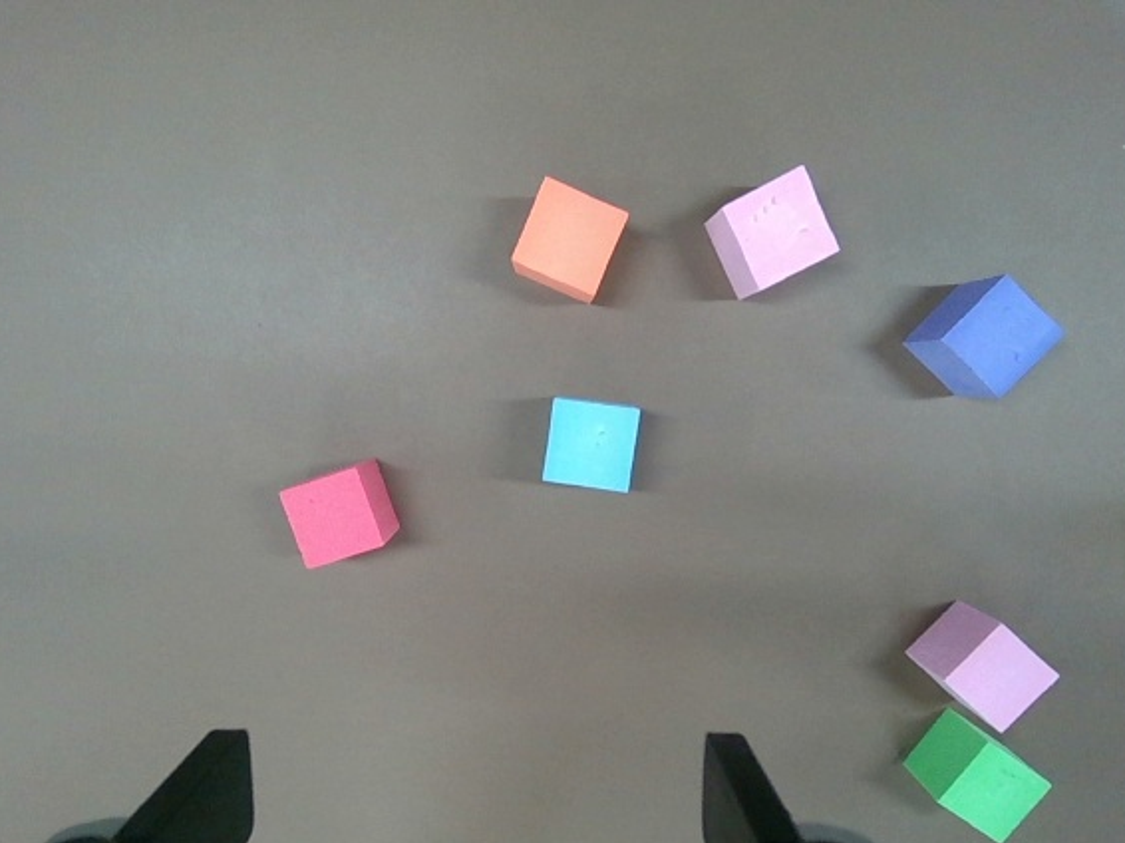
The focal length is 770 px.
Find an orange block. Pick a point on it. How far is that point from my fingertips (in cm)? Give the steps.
Where the fingertips would meet: pixel (476, 777), depth: about 16.4 cm
Orange block: pixel (569, 239), depth: about 52.1 cm
Forward = object depth - fingertip depth = 52.1 - 16.4 = 35.7 cm
Right of the fingertips: about 4.0 cm
Down from the fingertips: about -22.9 cm
Total distance = sqrt(forward^2 + right^2 + down^2) = sqrt(35.7^2 + 4.0^2 + (-22.9)^2) = 42.6 cm
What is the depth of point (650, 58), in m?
0.559
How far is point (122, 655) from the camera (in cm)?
63.4
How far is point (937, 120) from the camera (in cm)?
56.1
